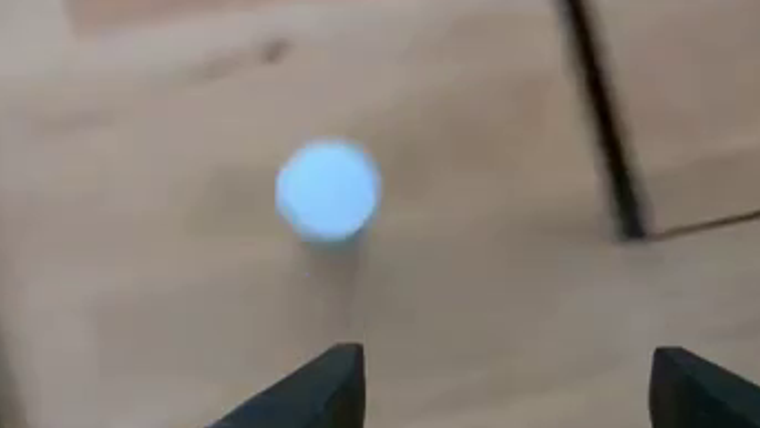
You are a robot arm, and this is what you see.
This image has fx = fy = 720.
Suppose the picture is spun 180°: on which side of the black shelf leg near x=586, y=49 does the white-capped bottle near x=329, y=191 land, right or left?
Answer: right
If I tell the robot to shift its gripper leftward in the camera frame, will that help it reach the white-capped bottle near x=329, y=191?
Answer: yes
If the black shelf leg near x=586, y=49 were shoved to the left across the picture, would it head toward the edge or the middle?
Answer: the middle
A graduated filter darkens the photo progressively toward its bottom edge. Which of the white-capped bottle near x=329, y=191 or the black shelf leg near x=586, y=49 gets darkened more?
Answer: the white-capped bottle
